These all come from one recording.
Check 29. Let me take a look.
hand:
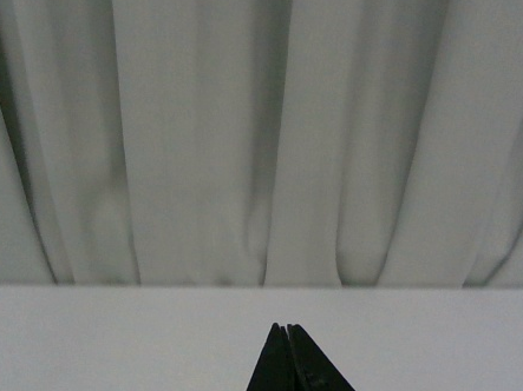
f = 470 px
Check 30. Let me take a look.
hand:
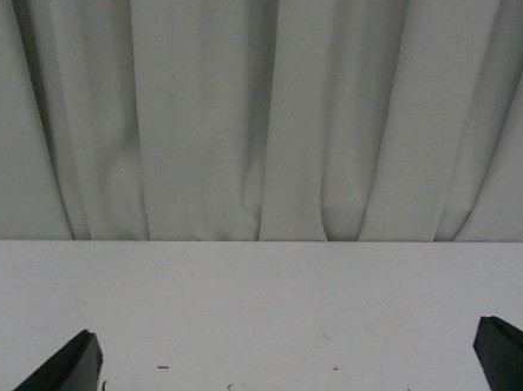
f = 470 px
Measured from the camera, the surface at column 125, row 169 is 564 millimetres away.
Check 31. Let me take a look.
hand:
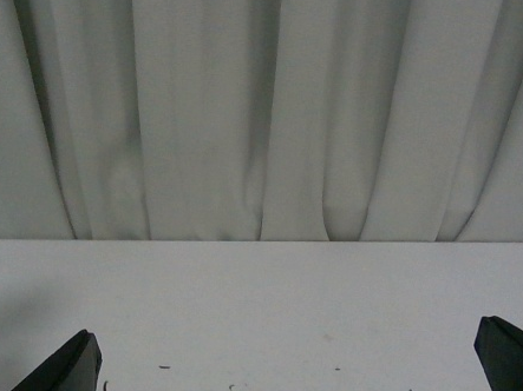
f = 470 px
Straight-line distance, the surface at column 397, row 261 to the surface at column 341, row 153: 152 millimetres.
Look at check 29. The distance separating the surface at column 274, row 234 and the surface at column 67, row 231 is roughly 221 millimetres.
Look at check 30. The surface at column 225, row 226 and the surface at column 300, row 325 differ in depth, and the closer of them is the surface at column 300, row 325.
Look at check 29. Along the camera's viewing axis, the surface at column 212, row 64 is 403 millimetres out.
